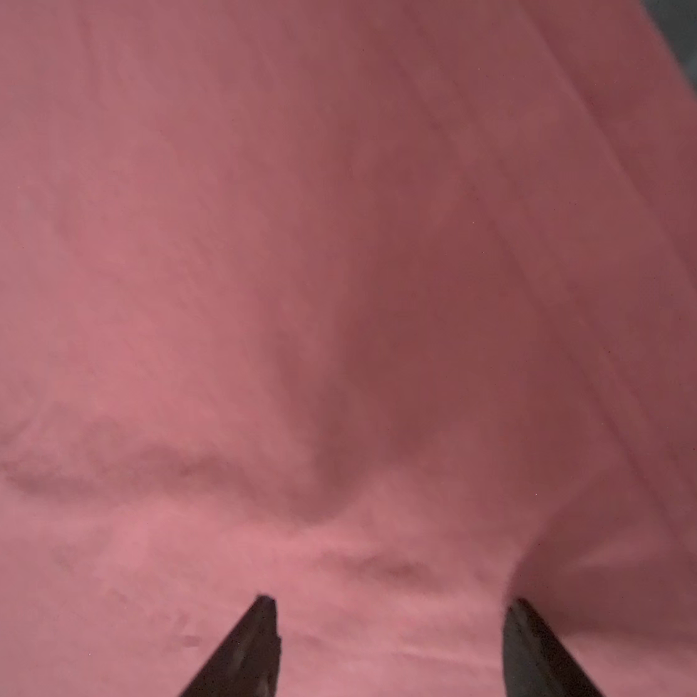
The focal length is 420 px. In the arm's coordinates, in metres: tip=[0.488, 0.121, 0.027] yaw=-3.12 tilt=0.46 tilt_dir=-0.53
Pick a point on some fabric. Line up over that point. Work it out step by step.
Fabric: at (391, 603)
Going straight down, the gripper lands at: (409, 572)
Offset right in the picture ≈ -0.005 m
Offset up in the picture ≈ -0.011 m
Picture right, in the arm's axes = (cos(yaw), sin(yaw)) = (cos(-3.12), sin(-3.12)) = (-1.000, -0.022)
Picture up, in the arm's axes = (-sin(yaw), cos(yaw)) = (0.022, -1.000)
Move = offset right × picture right + offset up × picture up = -0.005 × (-1.000, -0.022) + (-0.011) × (0.022, -1.000) = (0.005, 0.011) m
New position = tip + move = (0.488, 0.121) + (0.005, 0.011) = (0.493, 0.132) m
Distance to move = √(0.005² + 0.011²) = 0.012 m
Already lined up (within 0.02 m)? 0.012 < 0.02, so yes
